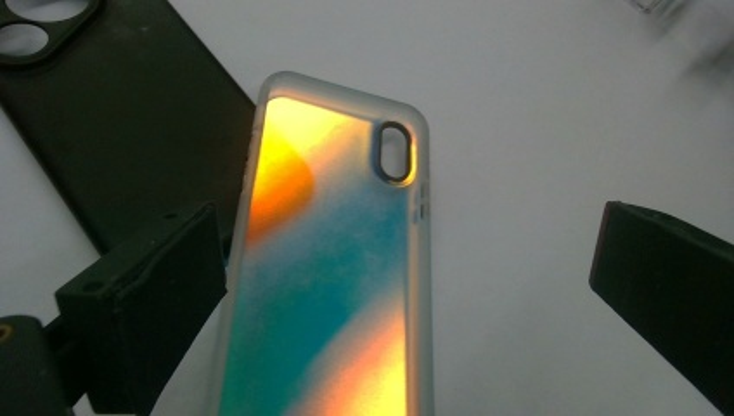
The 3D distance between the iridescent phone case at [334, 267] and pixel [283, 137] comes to 60 mm.
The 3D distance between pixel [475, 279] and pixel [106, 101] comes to 166 mm.
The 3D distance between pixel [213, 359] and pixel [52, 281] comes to 58 mm.
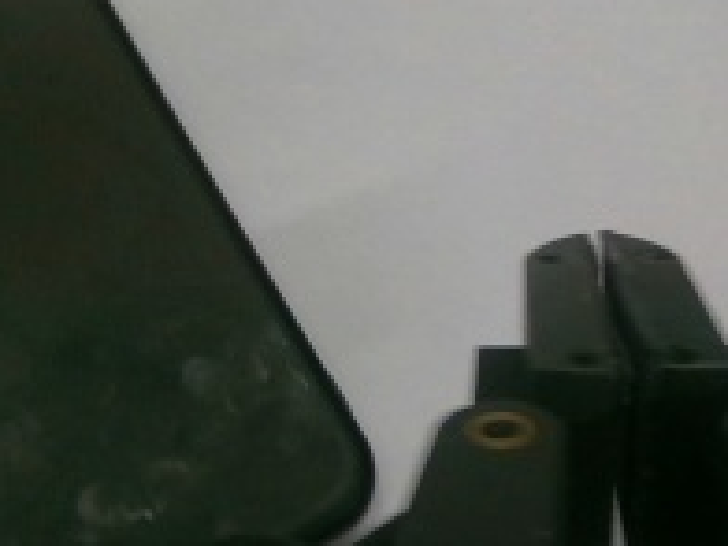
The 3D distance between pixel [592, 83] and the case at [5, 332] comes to 149 mm.
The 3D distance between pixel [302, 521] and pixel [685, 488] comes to 82 mm.
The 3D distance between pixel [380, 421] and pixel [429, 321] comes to 25 mm.
